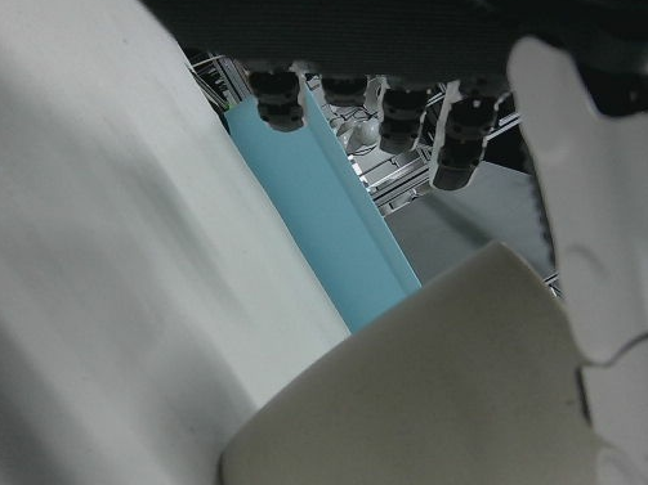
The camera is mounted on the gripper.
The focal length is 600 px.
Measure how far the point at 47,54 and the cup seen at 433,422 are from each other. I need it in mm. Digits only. 199
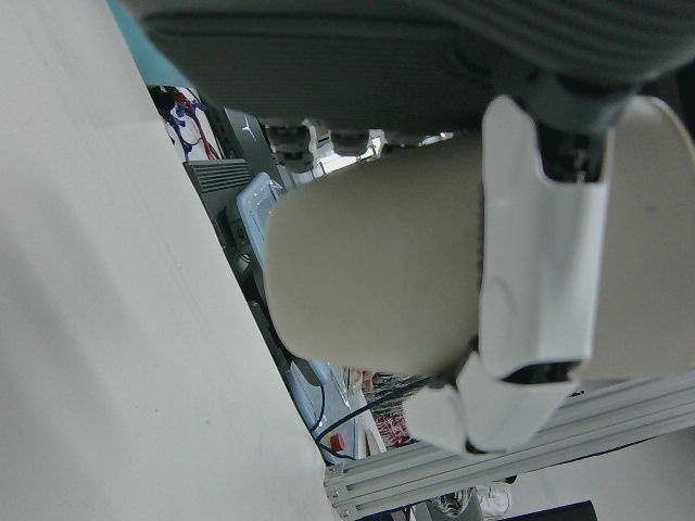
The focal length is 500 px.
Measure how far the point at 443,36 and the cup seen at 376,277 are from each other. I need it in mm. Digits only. 52
